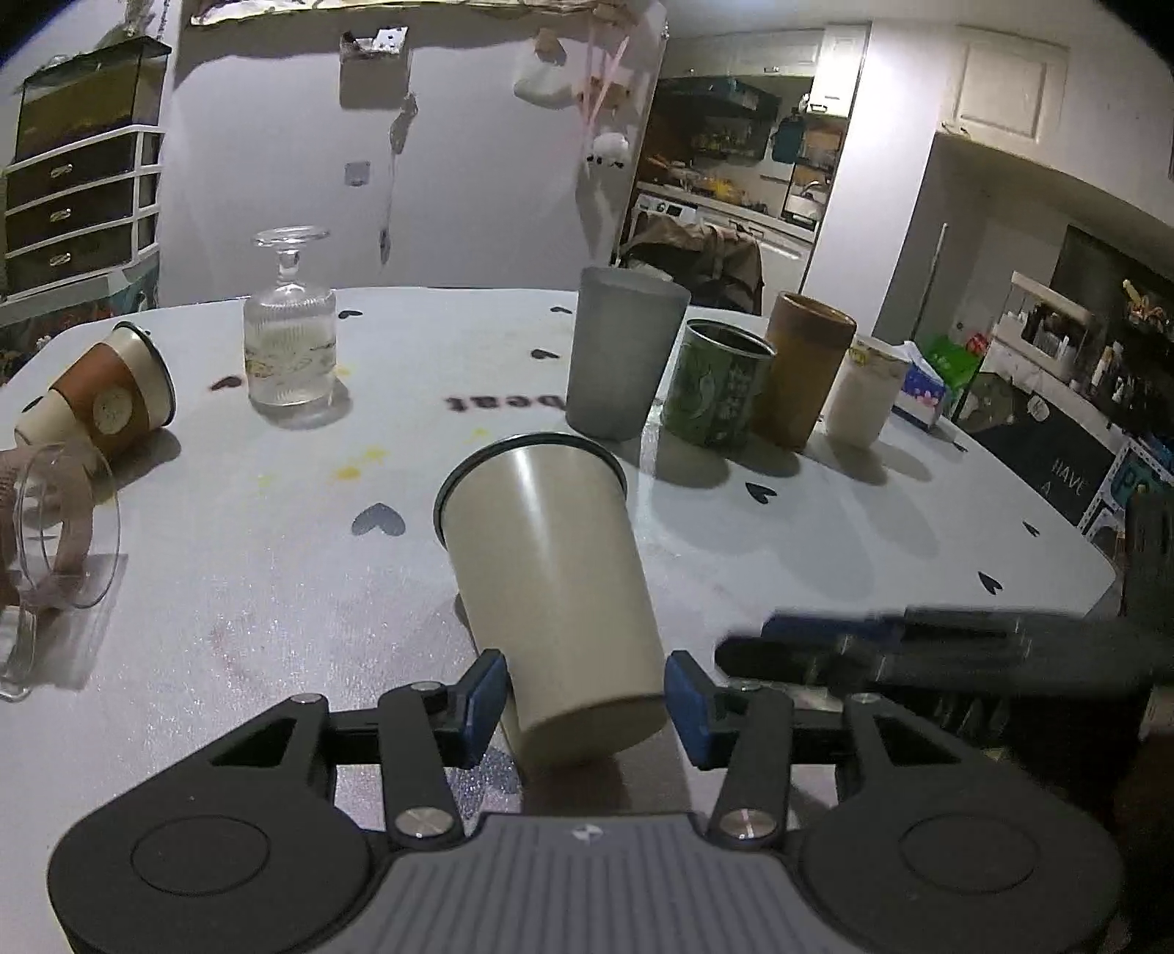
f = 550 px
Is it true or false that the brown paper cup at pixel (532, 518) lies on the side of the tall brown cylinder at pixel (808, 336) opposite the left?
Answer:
false
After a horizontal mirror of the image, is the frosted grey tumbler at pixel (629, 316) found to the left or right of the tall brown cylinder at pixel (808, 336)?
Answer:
right
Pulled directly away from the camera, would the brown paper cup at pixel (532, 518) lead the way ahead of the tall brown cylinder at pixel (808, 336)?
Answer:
no
